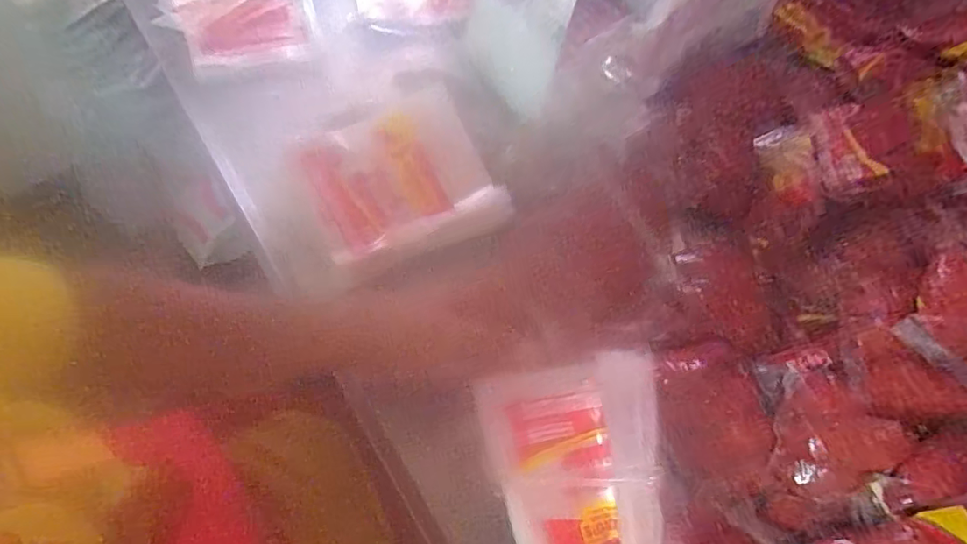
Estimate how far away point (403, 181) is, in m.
0.501
